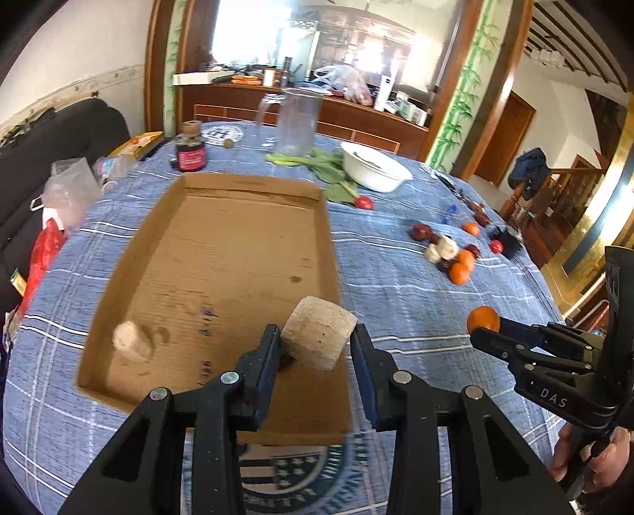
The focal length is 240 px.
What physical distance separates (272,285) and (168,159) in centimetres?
34.9

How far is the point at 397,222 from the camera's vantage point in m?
0.374

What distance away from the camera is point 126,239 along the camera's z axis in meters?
0.238

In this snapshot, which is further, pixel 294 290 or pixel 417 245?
pixel 417 245

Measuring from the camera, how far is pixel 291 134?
1.366 feet

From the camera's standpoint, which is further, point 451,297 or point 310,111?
point 310,111

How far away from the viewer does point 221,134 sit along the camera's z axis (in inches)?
19.09

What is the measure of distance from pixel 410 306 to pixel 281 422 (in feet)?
0.621

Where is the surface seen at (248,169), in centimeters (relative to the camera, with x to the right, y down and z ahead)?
(-12.1, -17.4, 40.1)

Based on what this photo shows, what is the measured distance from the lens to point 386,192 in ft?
1.447

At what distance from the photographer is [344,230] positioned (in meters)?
0.331

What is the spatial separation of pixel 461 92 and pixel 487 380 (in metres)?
1.200

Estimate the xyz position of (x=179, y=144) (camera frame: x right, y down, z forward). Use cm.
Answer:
(-23.2, -20.8, 33.0)

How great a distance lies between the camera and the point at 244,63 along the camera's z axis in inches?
34.28

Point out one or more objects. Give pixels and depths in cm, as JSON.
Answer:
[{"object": "cardboard tray", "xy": [222, 242], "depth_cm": 26.7}, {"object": "beige chunk", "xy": [319, 333], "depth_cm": 10.8}]

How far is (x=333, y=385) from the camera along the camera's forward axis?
17.8cm

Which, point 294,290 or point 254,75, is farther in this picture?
point 254,75

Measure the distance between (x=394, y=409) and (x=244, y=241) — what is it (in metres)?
0.248
